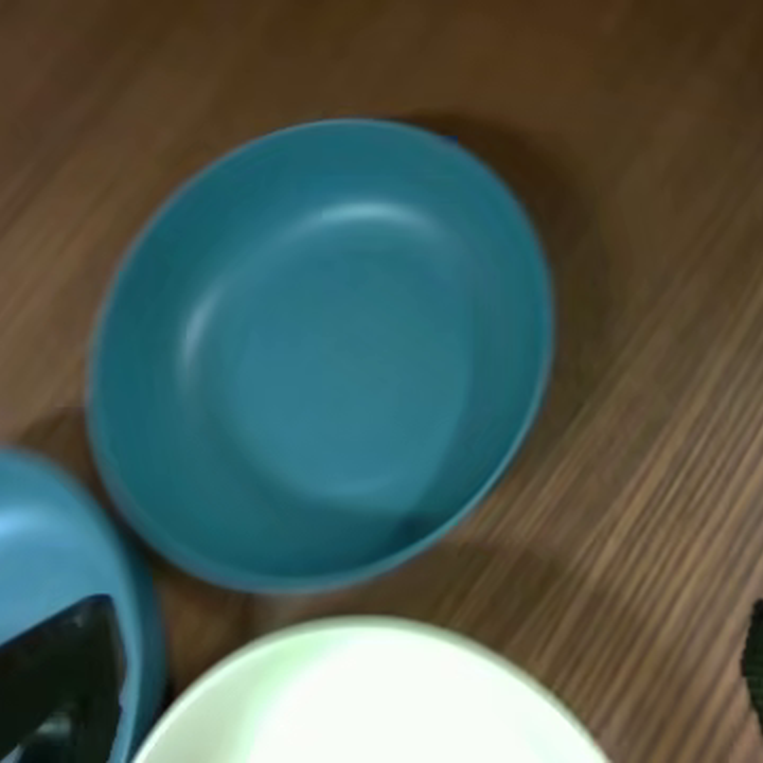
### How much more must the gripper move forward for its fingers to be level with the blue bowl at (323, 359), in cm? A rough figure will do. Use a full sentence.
The forward offset of the blue bowl at (323, 359) from the gripper's fingertips along the tool axis is 23 cm.

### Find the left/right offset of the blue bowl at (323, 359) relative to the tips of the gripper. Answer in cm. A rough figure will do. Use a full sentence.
Centering the tool tip on the blue bowl at (323, 359) calls for a sideways translation of 6 cm left.

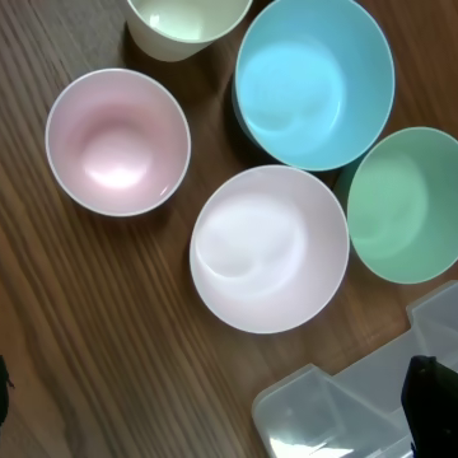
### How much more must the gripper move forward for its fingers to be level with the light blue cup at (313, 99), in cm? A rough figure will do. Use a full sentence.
The forward offset of the light blue cup at (313, 99) from the gripper's fingertips along the tool axis is 27 cm.

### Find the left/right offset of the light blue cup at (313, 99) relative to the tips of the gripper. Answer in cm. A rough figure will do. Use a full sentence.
Centering the tool tip on the light blue cup at (313, 99) calls for a sideways translation of 8 cm right.

